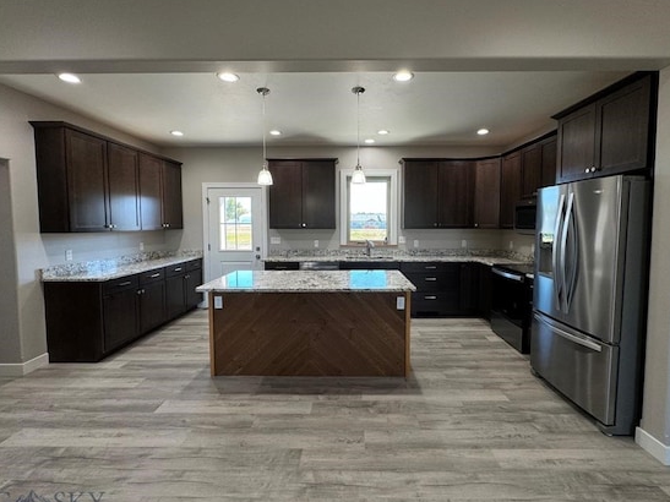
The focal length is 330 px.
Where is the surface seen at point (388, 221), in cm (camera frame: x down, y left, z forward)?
(-53, -95, 558)

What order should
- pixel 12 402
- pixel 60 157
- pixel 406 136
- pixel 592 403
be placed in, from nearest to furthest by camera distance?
pixel 592 403 < pixel 12 402 < pixel 60 157 < pixel 406 136

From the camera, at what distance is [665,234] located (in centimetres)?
190

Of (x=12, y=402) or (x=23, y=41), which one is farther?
(x=12, y=402)

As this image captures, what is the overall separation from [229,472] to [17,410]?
2001 millimetres

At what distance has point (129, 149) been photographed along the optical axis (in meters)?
4.39

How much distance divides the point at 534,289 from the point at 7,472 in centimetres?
403

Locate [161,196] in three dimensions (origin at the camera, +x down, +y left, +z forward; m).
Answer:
(-0.85, 2.65, 5.10)

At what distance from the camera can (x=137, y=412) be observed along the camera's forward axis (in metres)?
2.66

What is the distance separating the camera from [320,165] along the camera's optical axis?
5281 millimetres

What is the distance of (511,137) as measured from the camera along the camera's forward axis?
4.82 m

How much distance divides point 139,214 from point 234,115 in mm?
2024

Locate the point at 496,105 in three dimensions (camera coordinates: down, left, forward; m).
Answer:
(-1.60, -1.78, 3.46)

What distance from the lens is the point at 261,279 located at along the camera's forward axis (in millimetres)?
3381

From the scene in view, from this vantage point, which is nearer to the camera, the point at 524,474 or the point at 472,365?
the point at 524,474

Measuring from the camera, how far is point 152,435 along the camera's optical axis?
2362 mm

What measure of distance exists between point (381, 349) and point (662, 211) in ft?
7.53

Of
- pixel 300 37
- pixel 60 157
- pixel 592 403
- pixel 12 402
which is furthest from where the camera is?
pixel 60 157

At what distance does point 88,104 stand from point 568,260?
4904mm

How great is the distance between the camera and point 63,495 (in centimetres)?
188

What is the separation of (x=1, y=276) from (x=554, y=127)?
6312 mm

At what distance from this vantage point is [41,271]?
352 cm

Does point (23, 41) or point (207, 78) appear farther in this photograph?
point (207, 78)
